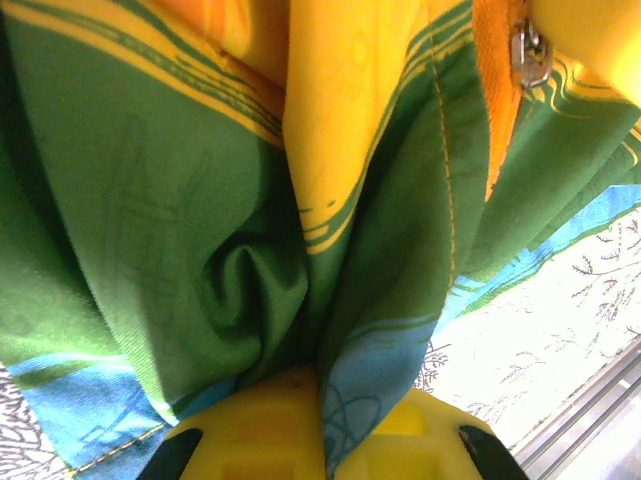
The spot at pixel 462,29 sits 6.6 cm from the camera.
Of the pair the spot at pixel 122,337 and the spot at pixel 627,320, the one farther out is the spot at pixel 627,320.
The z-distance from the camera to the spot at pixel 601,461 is 29.9 cm.
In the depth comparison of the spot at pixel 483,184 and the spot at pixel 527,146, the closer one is the spot at pixel 483,184.
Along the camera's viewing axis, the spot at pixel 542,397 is 19.5 cm out.
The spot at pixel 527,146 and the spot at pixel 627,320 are 21.3 cm apart.
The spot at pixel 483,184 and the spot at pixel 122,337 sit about 6.6 cm from each other.
